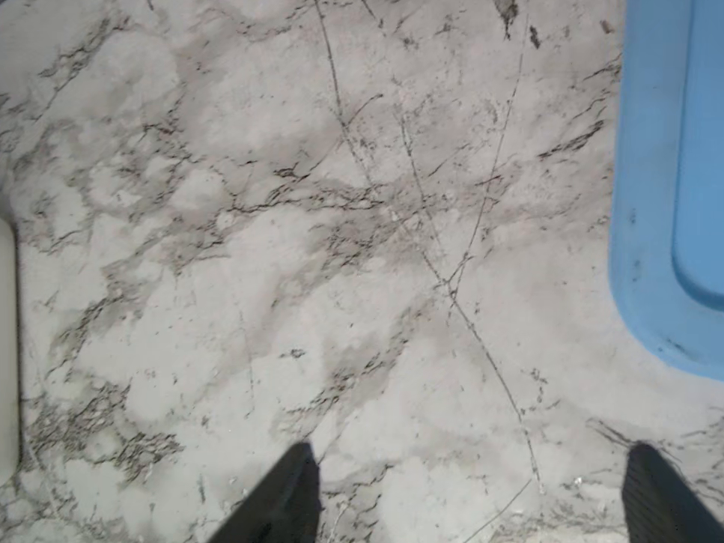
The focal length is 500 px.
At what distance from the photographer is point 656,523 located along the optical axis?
7.8cm

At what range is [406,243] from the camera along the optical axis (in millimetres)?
248

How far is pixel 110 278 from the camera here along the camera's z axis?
0.382 m

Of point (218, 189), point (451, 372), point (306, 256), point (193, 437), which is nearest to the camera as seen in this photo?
point (451, 372)

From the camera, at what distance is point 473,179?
0.730 ft

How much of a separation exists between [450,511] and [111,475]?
0.254m

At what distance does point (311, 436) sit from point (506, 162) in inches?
6.92

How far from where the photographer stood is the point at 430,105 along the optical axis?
22.9 cm

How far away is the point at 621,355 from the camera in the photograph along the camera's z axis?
0.647ft

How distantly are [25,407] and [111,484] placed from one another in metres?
0.104

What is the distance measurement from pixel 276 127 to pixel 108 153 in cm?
14.3

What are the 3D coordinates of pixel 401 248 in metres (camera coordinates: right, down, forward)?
(0.020, -0.011, 0.250)

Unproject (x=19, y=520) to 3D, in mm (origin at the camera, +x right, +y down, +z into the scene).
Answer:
(-246, 168, 477)

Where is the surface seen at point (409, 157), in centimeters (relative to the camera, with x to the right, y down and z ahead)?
(2.3, -5.2, 24.1)

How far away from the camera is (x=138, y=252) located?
362 millimetres

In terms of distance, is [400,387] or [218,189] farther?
[218,189]

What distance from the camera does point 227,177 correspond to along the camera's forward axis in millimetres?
310

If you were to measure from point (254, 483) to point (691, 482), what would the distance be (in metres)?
0.235

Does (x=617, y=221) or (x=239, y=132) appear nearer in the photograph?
(x=617, y=221)

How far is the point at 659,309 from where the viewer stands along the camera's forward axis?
169 millimetres

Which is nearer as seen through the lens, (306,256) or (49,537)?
(306,256)

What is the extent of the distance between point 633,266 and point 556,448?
8.9cm

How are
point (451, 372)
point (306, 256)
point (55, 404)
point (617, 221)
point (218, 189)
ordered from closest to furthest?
1. point (617, 221)
2. point (451, 372)
3. point (306, 256)
4. point (218, 189)
5. point (55, 404)
